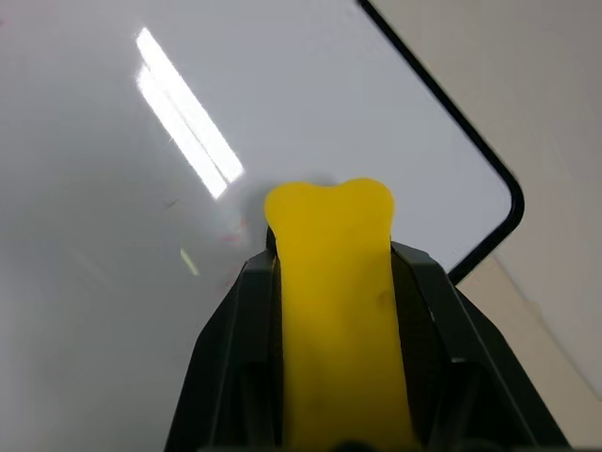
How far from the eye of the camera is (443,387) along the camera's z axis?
0.06m

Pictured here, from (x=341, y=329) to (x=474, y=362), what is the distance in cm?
2.8

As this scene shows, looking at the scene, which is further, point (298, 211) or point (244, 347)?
point (298, 211)

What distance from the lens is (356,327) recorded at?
81 mm

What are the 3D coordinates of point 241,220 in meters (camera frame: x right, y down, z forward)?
(-0.017, -0.002, 0.116)

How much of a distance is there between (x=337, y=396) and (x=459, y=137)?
0.10 meters

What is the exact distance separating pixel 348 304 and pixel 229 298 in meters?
0.03

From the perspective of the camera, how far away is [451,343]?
6.3 centimetres

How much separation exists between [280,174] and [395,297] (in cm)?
5.5

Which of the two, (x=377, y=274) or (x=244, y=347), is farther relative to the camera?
(x=377, y=274)

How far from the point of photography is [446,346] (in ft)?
0.20

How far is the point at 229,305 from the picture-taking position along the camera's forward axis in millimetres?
72

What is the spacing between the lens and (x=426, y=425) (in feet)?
0.22

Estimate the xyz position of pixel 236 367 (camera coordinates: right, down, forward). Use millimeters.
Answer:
(-10, 23, 60)

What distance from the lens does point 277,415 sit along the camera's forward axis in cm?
6.3

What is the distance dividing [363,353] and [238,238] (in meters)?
0.05

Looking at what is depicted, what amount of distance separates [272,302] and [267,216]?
2.9 centimetres

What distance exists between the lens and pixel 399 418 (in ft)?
0.24

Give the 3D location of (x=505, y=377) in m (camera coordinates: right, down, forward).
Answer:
(0.034, 0.025, 0.060)

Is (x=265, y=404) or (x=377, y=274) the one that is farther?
(x=377, y=274)

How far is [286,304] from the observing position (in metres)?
0.08
